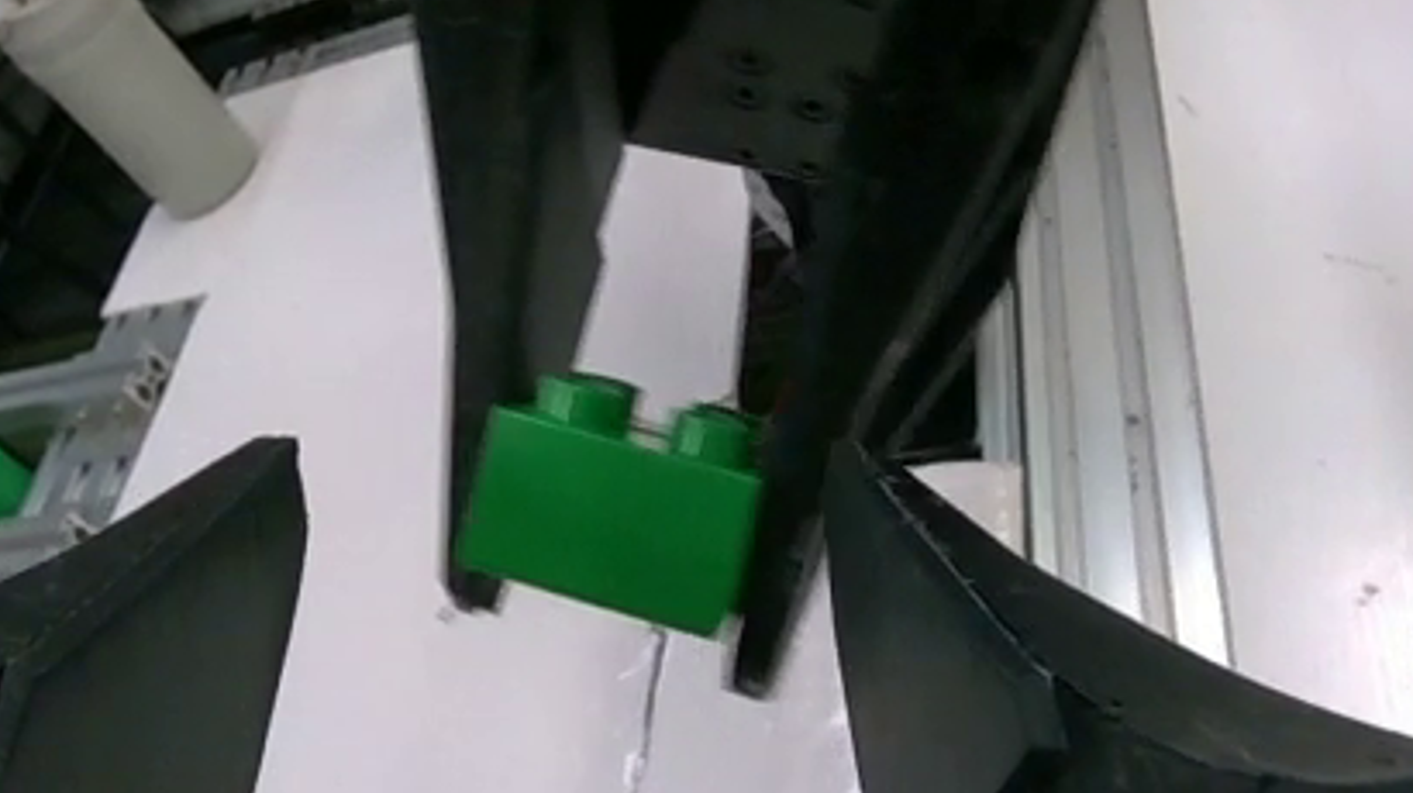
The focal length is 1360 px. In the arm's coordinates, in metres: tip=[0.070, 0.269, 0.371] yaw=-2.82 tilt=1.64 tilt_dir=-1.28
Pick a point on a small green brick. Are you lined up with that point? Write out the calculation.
Small green brick: at (587, 512)
Where the gripper would land if it went straight down: (593, 510)
Offset right in the image: about -0.002 m
Offset up in the image: about 0.001 m
Image right, in the arm's axes = (cos(yaw), sin(yaw)) = (cos(-2.82), sin(-2.82)) = (-0.949, -0.316)
Image up, in the arm's axes = (-sin(yaw), cos(yaw)) = (0.316, -0.949)
Move = offset right * image right + offset up * image up = -0.002 * (-0.949, -0.316) + 0.001 * (0.316, -0.949) = (0.002, 0.000) m
New position = tip + move = (0.070, 0.269) + (0.002, 0.000) = (0.072, 0.269) m
Length of the move = sqrt(0.002^2 + 0.000^2) = 0.002 m
Lined up (within 0.02 m)? 0.002 < 0.02, so yes
